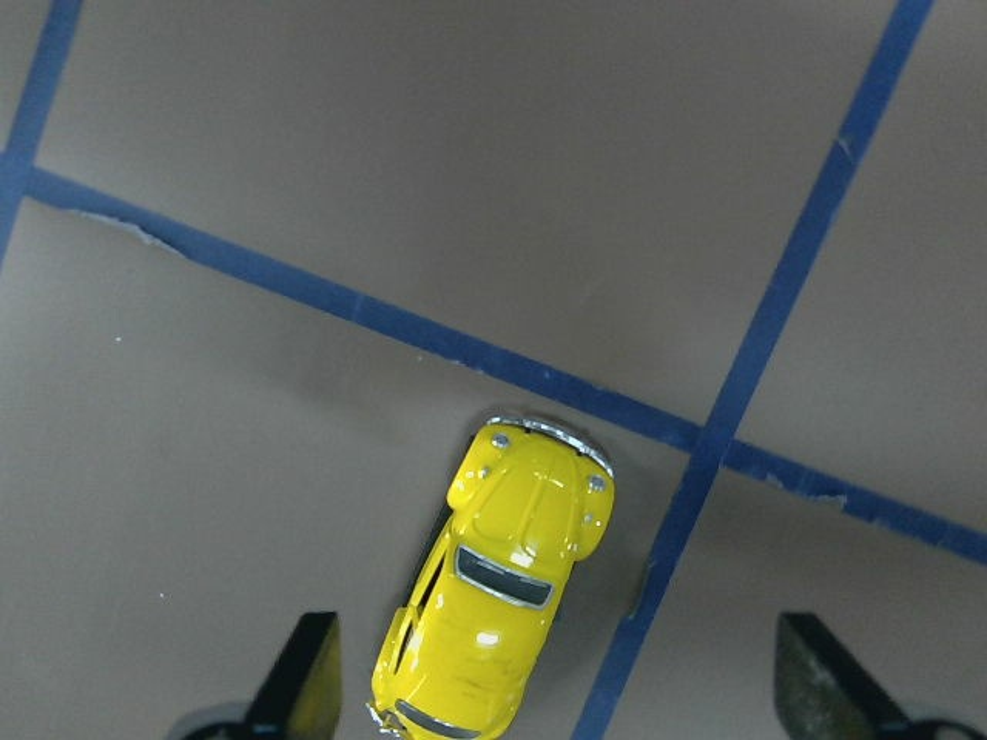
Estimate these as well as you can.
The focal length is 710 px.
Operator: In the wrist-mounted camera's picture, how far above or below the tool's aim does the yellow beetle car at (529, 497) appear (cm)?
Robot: Up 2 centimeters.
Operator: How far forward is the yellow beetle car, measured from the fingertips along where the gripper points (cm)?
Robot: 4 centimeters.
